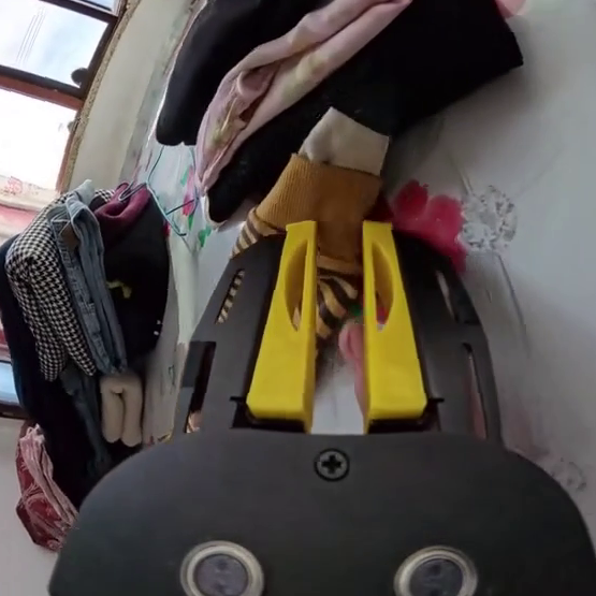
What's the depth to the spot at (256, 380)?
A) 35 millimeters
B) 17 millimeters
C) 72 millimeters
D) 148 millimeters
C
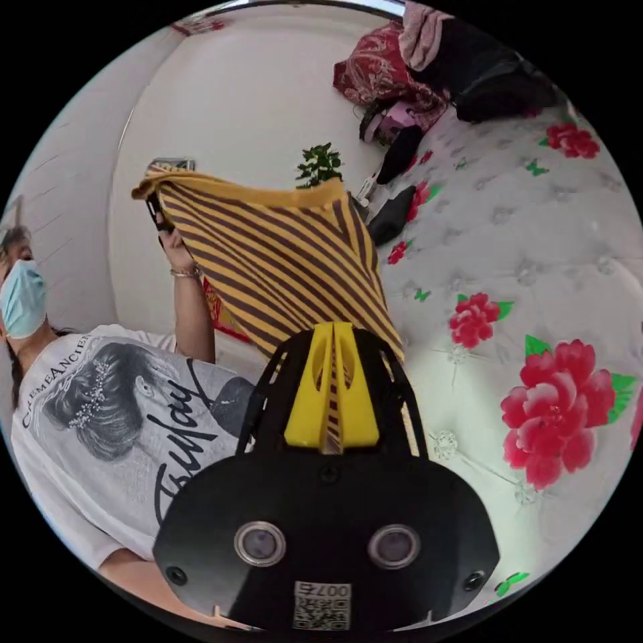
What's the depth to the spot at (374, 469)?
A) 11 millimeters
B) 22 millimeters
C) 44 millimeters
C
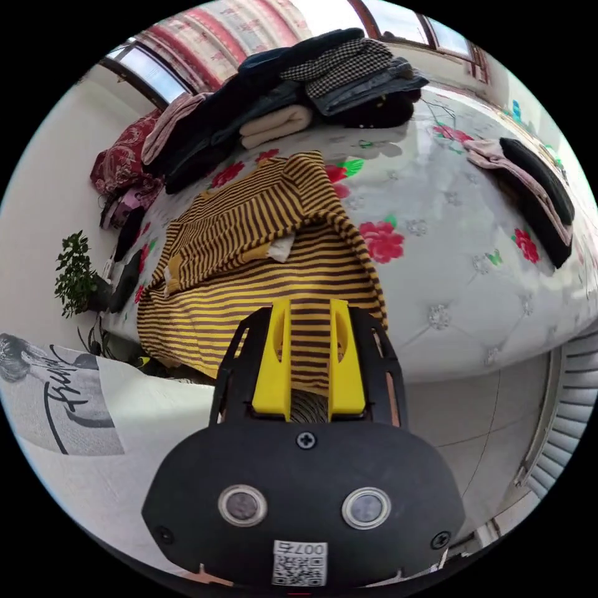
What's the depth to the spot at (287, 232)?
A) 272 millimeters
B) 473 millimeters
A
